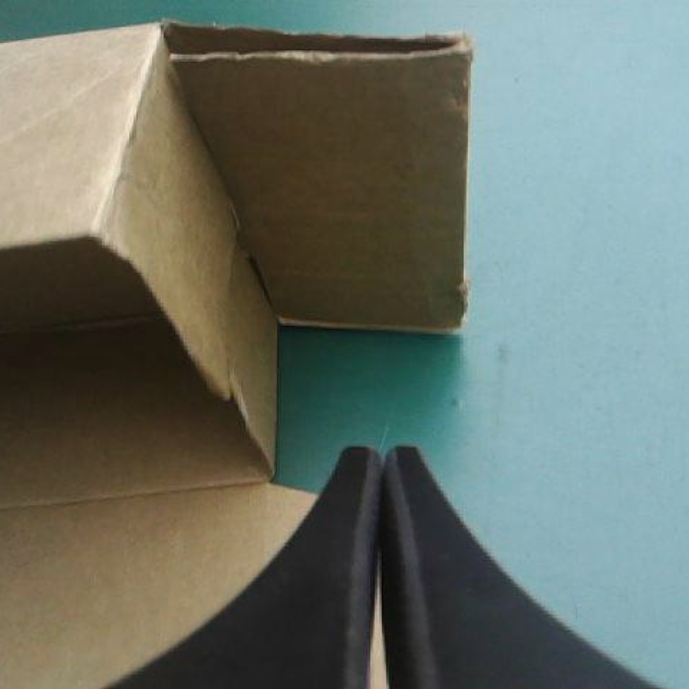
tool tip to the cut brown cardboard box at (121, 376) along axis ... 23.1 centimetres
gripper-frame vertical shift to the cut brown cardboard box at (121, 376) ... Down: 9.0 centimetres
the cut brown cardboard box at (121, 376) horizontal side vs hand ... Left
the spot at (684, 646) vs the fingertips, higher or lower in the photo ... Lower
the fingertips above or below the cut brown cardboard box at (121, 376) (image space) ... Below
